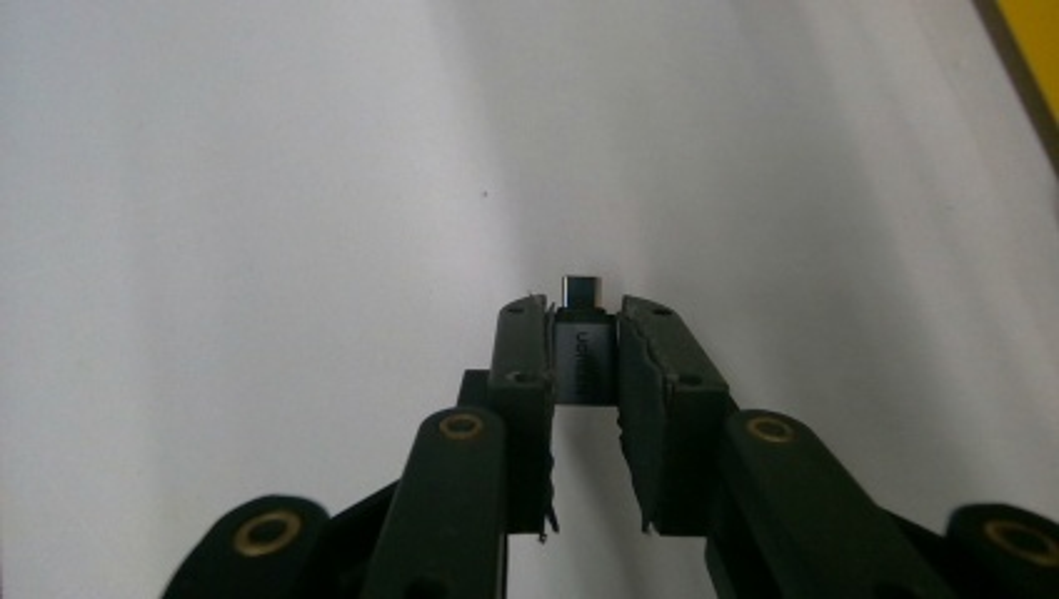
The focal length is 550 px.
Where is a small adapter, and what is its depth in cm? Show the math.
Location: (583, 328)
Edges: (584, 278), (584, 403)
Span in pixels = 403 - 278 = 125 px
Actual span ≈ 2.2 cm
Depth = focal length * actual span / span in pixels = 550 * 2.2 / 125 = 9.7 cm
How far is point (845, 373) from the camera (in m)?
0.126
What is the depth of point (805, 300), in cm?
13.0
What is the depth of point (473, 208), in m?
0.139
